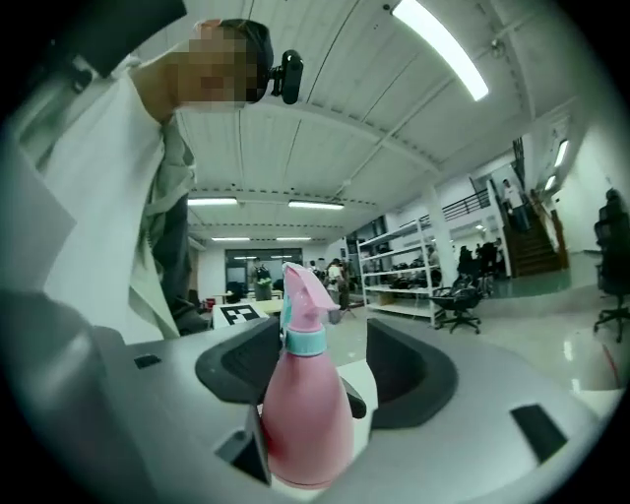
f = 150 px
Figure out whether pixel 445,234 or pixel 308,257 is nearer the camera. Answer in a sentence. Pixel 445,234 is nearer.
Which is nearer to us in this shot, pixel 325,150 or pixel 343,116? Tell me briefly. Pixel 343,116, by the look of it.
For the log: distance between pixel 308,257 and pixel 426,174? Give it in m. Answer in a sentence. They're about 4.11 meters apart.
